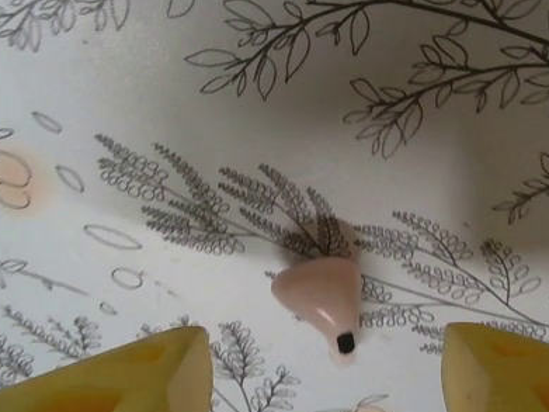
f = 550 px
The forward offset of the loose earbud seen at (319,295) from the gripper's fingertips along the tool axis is 1.0 centimeters.
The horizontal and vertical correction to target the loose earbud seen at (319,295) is 0.1 centimeters left and 0.3 centimeters up.
